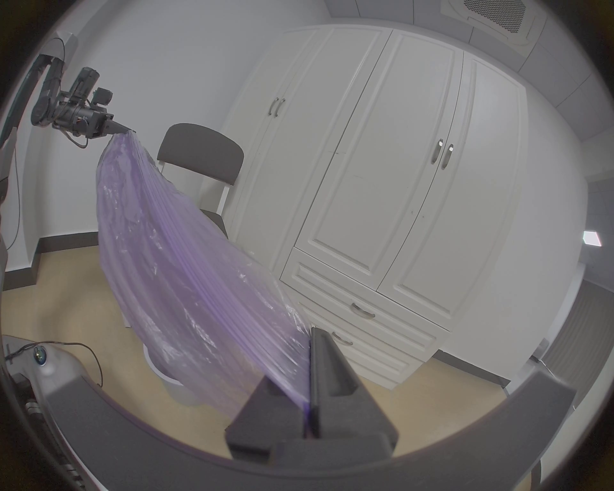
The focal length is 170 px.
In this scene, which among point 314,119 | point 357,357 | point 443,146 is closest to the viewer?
point 443,146

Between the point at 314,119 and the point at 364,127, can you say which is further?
the point at 314,119

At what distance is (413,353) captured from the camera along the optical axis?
0.59 meters

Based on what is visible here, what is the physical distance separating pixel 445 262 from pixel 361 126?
2.063ft

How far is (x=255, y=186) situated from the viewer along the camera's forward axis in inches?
29.96

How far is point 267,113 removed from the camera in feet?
2.27

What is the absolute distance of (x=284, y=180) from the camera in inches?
27.79

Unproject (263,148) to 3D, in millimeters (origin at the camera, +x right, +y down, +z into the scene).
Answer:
(-209, -477, 722)

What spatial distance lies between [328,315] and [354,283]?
0.19 metres

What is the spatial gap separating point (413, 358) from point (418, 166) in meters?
0.82

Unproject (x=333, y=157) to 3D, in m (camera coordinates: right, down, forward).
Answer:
(0.108, -0.359, 0.622)

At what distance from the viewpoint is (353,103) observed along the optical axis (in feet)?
1.83

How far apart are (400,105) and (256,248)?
2.994 feet

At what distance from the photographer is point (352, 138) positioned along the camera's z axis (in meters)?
0.58

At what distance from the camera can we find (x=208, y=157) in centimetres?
62.6

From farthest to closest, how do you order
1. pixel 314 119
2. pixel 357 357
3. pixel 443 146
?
pixel 357 357
pixel 314 119
pixel 443 146

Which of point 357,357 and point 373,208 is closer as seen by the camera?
point 373,208

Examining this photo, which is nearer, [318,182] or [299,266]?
[318,182]

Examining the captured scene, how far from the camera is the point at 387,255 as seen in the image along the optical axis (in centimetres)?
60.1

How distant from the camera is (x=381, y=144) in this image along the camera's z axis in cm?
55.2

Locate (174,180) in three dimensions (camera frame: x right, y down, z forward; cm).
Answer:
(-90.6, -45.1, 90.3)

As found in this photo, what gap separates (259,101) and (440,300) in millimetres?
1280

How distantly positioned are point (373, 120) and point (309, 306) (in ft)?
2.77
